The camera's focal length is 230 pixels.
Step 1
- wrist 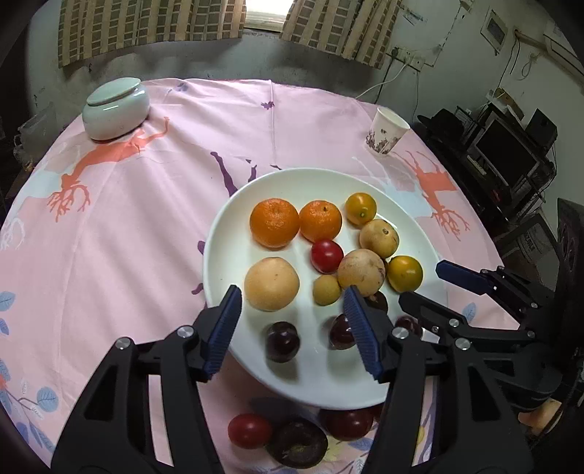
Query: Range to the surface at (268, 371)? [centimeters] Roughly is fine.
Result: about 14 centimetres
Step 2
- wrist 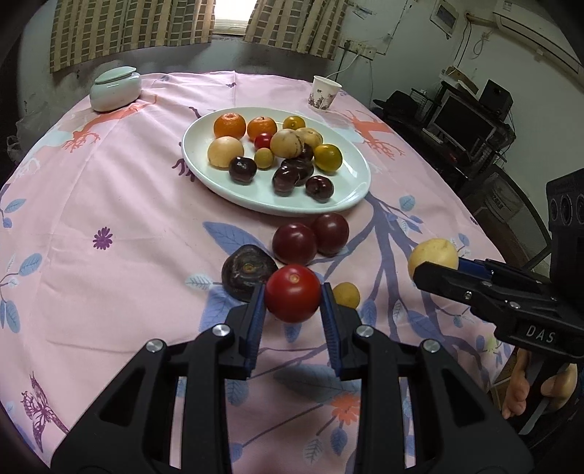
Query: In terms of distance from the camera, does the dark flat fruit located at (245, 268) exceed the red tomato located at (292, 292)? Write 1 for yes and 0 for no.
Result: 1
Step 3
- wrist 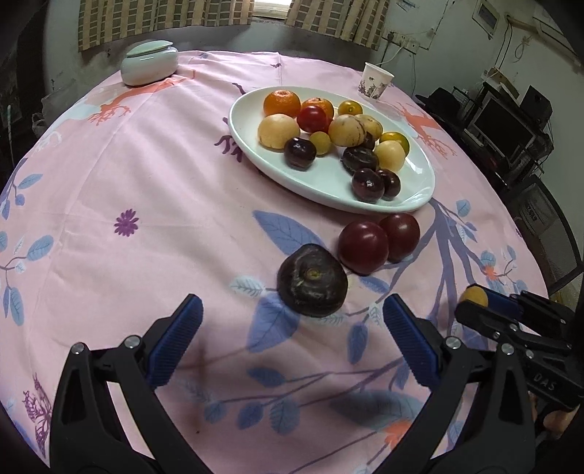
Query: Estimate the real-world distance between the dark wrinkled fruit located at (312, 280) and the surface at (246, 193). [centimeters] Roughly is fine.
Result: about 10 centimetres
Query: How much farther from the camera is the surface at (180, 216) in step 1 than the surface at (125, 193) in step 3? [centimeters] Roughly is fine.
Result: 5 centimetres
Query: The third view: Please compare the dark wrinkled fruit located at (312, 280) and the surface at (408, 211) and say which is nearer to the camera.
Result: the dark wrinkled fruit located at (312, 280)
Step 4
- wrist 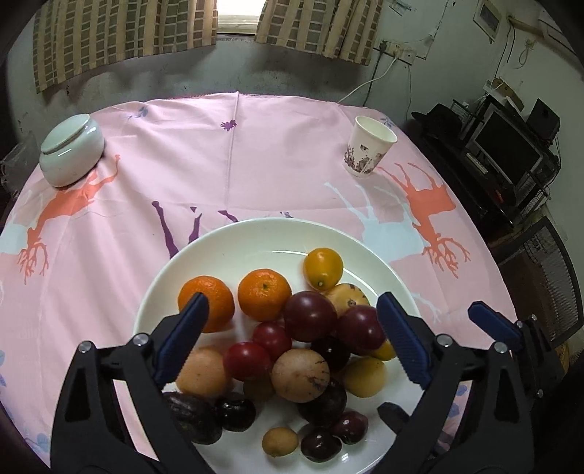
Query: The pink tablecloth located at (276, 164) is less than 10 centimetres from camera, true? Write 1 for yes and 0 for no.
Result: 0
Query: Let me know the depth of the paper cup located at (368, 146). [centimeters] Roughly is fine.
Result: about 30 centimetres
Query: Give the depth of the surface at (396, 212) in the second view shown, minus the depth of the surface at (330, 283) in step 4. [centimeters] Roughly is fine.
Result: 11 centimetres
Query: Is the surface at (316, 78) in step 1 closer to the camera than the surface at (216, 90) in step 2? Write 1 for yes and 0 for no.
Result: 0
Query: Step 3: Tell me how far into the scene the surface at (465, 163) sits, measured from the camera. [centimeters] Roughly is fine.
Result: about 35 centimetres
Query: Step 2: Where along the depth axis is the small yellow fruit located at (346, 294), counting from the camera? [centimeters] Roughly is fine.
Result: about 17 centimetres
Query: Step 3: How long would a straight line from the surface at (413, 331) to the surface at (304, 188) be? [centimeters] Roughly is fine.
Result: about 12 centimetres
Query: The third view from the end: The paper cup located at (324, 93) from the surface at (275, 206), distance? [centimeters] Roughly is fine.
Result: about 41 centimetres
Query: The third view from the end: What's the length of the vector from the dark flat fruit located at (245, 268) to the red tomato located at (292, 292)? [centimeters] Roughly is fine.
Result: about 7 centimetres
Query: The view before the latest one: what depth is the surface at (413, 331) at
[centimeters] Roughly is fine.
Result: about 8 centimetres
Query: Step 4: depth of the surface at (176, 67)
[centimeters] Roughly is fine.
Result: about 65 centimetres
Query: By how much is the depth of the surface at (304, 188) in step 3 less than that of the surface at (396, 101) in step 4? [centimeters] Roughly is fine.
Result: 79 centimetres
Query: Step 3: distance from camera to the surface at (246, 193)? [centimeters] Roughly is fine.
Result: about 19 centimetres
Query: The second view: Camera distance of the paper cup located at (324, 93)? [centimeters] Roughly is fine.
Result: about 46 centimetres
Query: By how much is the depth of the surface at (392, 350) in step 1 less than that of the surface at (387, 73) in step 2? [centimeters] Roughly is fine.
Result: 103 centimetres
